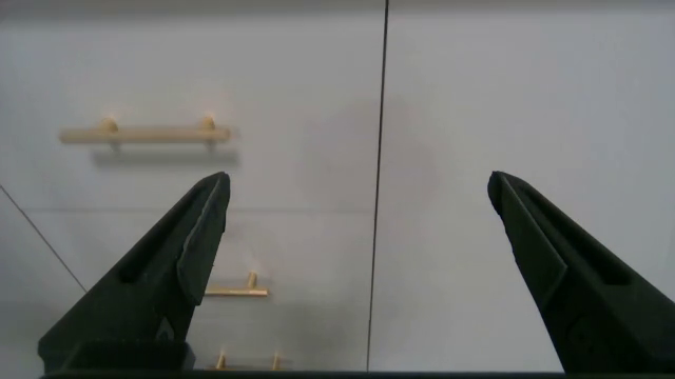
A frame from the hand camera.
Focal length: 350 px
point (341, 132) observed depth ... 314 millimetres
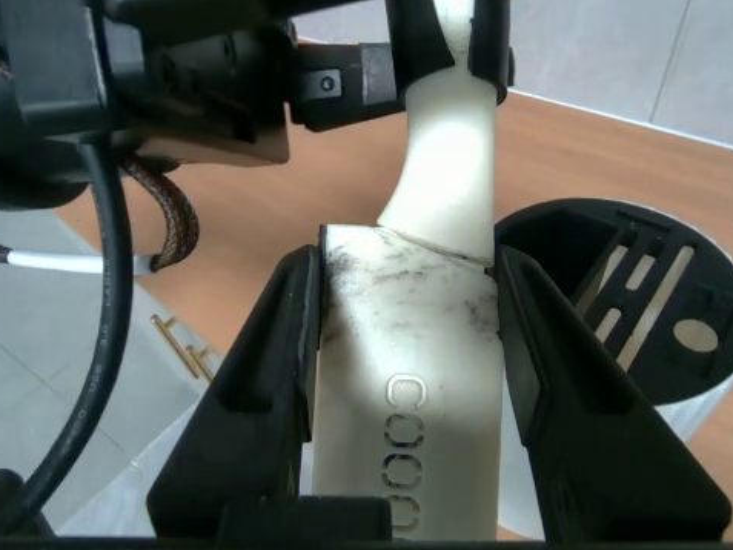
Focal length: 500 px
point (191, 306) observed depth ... 577 millimetres
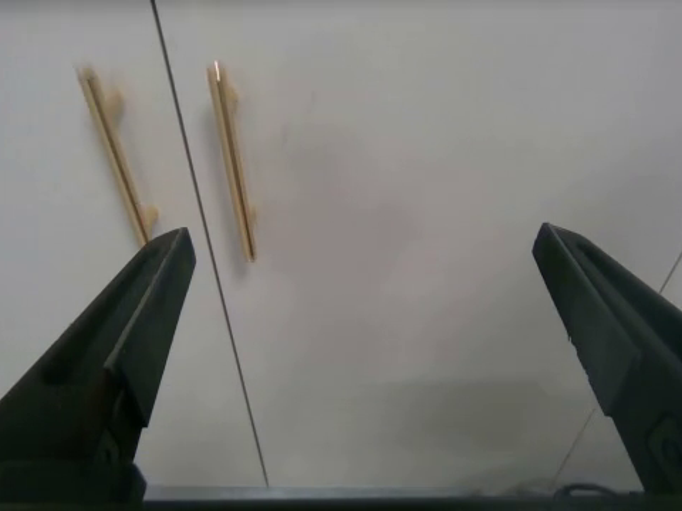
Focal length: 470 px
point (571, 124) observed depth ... 317 millimetres
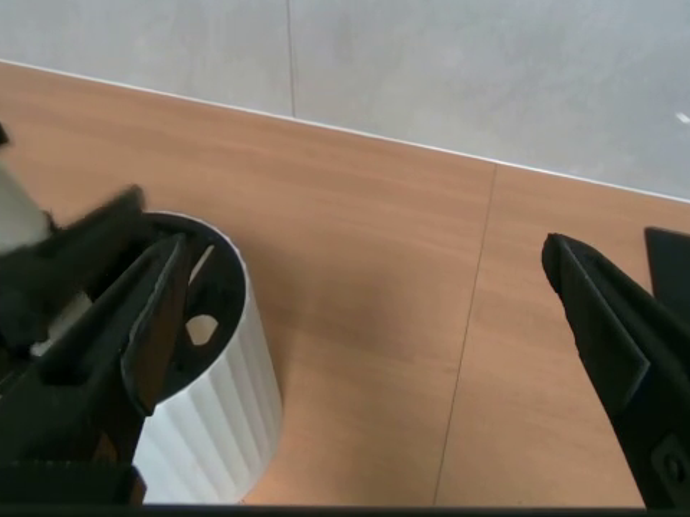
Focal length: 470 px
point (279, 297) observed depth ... 504 millimetres
